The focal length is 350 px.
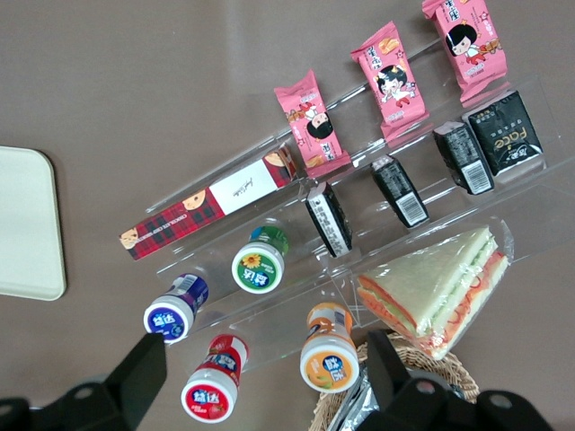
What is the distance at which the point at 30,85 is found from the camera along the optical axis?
20.57 inches

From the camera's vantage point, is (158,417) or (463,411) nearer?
(463,411)

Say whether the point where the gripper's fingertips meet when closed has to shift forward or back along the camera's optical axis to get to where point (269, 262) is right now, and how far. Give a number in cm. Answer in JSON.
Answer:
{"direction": "forward", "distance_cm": 21.3}

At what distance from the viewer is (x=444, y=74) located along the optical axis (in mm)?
453

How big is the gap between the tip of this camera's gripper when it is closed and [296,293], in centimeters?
38.3

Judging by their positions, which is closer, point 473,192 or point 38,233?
point 473,192

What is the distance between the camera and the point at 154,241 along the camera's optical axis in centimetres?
44.2

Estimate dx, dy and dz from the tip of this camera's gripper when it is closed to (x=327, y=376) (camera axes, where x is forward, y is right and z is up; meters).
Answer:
(0.170, 0.044, -0.098)

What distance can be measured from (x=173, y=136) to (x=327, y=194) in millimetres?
276

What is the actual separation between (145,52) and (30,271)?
17.15 inches

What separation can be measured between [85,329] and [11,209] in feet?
0.804

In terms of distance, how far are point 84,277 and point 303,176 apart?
0.430 m

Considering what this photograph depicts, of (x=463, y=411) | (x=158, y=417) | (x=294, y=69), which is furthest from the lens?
(x=158, y=417)

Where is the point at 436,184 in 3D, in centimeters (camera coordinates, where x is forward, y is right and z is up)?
(49.0, 20.5, 4.5)

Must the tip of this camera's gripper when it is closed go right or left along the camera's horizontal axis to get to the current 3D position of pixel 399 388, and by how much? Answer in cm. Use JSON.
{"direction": "right", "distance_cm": 4.1}

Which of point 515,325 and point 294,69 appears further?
point 515,325

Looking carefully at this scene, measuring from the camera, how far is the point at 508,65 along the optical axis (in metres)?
0.440

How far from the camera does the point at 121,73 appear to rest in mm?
502

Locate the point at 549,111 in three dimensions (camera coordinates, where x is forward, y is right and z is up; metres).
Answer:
(0.447, 0.336, 0.136)

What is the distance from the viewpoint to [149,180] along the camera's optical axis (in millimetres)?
541

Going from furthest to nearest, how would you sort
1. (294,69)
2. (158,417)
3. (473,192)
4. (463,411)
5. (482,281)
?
1. (158,417)
2. (294,69)
3. (473,192)
4. (482,281)
5. (463,411)

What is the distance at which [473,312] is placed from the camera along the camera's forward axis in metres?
0.314

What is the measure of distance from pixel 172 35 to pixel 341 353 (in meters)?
0.464

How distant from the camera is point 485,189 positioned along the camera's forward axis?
0.349 m

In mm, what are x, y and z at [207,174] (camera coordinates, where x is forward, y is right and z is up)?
(527, -128, 63)

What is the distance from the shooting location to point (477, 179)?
347mm

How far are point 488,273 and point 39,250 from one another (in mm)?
680
